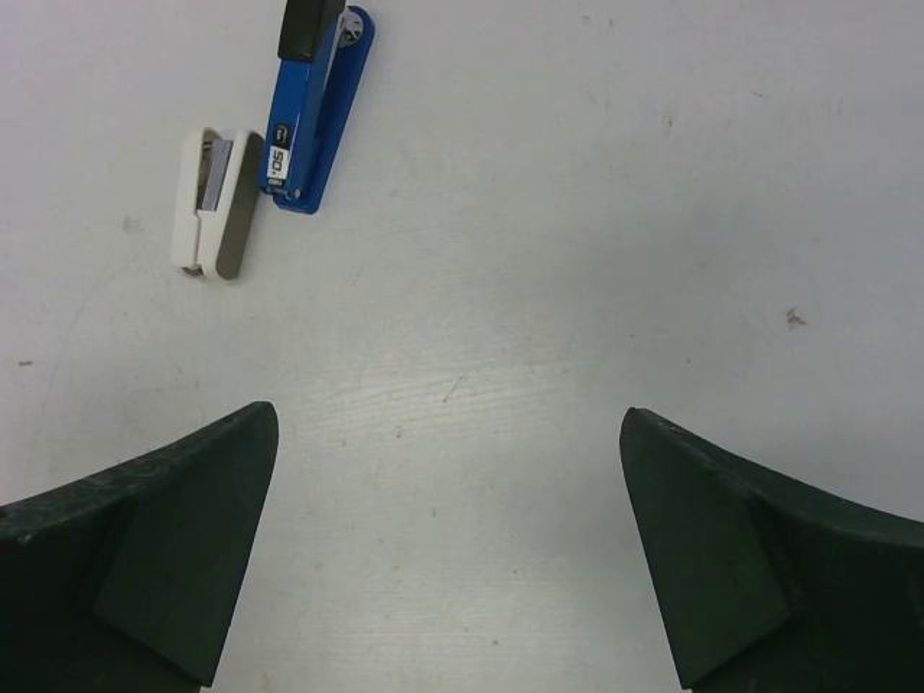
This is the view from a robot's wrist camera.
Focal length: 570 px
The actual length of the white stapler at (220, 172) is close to 98 mm.
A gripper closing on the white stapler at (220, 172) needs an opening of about 49 mm.
